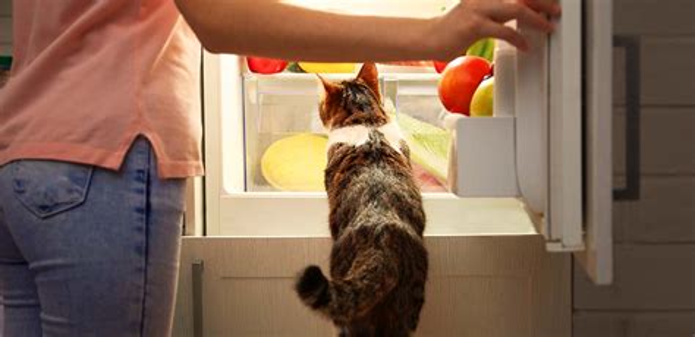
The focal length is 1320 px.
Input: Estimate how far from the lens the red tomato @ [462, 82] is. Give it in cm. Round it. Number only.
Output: 229
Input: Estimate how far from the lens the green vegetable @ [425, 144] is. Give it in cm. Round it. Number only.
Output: 302
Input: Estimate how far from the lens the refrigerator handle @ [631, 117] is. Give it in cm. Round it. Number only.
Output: 196
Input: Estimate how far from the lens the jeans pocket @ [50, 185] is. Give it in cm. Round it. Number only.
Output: 187
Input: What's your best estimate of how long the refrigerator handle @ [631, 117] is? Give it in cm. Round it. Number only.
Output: 24
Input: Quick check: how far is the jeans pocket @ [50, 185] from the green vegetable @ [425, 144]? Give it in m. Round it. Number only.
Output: 1.30
